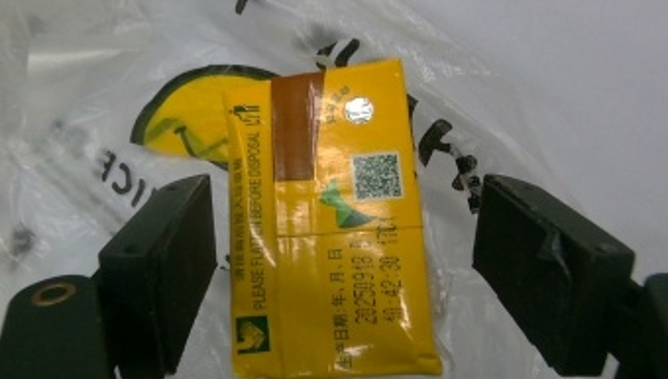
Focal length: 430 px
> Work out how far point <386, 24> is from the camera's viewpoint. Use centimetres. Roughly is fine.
16 centimetres.
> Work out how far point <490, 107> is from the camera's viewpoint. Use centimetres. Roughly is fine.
18 centimetres.
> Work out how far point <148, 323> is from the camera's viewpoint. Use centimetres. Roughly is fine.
7 centimetres.
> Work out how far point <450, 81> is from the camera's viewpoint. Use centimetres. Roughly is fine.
16 centimetres.
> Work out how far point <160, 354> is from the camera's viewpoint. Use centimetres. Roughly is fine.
7 centimetres.
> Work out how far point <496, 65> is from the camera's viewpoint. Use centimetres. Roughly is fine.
20 centimetres.
